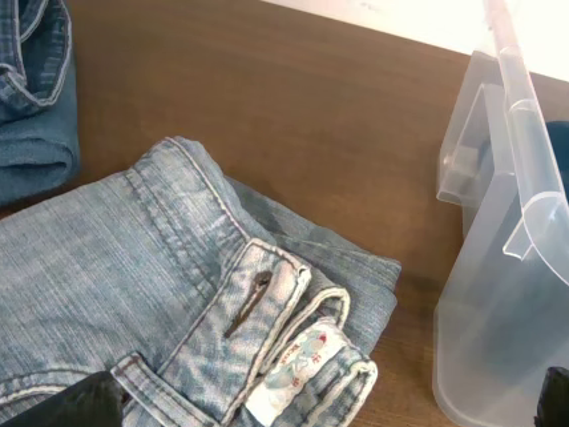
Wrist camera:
The light denim near (100, 285), relative to the gripper: left side or right side?
=> Left
I want to know how far the container near (547, 305) is from the camera. In cm, please.
=> Approximately 14.7 cm
How far in the gripper's pointing direction does the light denim near (100, 285) lie beyond the fingertips in cm?
=> Approximately 9.2 cm
need to line the fingers up with the container near (547, 305), which way, left or right?
=> Right
